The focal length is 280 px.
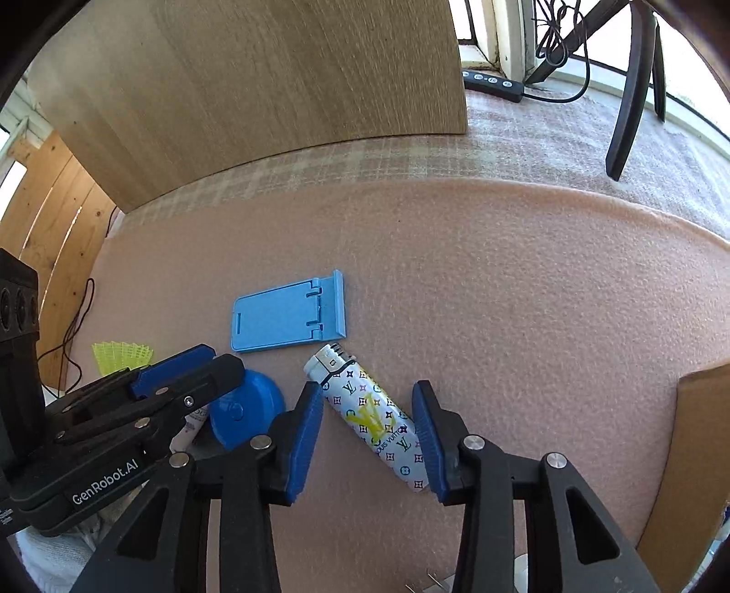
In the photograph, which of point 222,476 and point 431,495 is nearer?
point 222,476

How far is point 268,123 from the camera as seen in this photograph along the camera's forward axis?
0.615ft

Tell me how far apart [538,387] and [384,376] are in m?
0.074

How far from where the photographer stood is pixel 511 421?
109mm

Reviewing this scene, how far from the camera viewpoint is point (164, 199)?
0.287 metres

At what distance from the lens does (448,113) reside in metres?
0.153

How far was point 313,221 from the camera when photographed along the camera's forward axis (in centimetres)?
17.6

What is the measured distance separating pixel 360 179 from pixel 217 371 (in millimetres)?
151

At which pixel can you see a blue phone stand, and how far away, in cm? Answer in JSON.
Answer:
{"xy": [287, 321], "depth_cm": 15.4}

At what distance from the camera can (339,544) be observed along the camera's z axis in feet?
0.367

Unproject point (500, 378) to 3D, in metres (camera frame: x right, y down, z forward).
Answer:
(0.061, 0.028, 0.116)

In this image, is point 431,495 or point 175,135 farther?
point 175,135

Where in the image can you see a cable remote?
(492, 84)

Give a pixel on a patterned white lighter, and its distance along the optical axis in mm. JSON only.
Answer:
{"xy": [369, 415], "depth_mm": 119}

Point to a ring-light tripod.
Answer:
(629, 91)

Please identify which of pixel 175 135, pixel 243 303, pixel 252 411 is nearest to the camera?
pixel 252 411

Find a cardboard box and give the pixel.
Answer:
[693,456]

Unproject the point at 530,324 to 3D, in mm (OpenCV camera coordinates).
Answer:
(78, 3, 118)

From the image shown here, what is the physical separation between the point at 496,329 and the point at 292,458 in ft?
0.339

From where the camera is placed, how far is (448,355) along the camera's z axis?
127 mm

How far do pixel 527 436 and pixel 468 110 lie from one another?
0.766 ft

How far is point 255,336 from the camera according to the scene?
6.23 inches
